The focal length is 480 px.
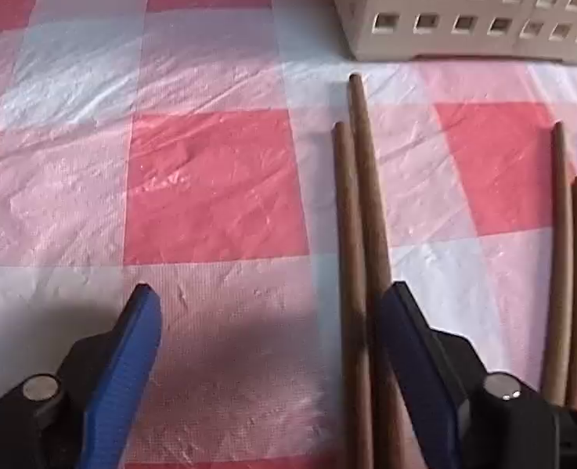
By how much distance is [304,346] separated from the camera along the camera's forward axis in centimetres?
13.4

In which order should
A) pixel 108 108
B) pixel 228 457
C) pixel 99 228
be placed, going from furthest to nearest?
pixel 108 108
pixel 99 228
pixel 228 457

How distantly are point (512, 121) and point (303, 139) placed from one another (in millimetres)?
87

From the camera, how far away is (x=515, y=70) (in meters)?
0.189

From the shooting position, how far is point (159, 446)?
11.8cm

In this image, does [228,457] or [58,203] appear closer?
[228,457]

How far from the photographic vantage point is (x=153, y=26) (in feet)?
0.602

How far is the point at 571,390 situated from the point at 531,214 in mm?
64

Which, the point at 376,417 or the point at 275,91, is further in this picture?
the point at 275,91

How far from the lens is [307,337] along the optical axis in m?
0.135

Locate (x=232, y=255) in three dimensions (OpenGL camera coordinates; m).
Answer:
(-0.016, -0.006, -0.143)

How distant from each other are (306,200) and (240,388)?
0.203 feet

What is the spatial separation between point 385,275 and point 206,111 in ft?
0.275

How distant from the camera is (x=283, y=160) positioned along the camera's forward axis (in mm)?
159

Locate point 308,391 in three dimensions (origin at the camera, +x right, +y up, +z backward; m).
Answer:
(0.006, -0.043, -0.128)

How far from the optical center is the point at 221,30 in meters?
0.185

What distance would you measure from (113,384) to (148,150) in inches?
3.75

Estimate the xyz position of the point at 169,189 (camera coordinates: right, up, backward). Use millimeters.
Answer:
(-38, 14, -151)

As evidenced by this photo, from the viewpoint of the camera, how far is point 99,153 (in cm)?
15.5

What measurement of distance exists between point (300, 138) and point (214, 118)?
0.031 metres

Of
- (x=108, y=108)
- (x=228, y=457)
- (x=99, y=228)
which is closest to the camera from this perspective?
(x=228, y=457)

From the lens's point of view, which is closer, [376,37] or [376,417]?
[376,417]

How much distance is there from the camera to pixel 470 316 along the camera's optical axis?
0.141 m
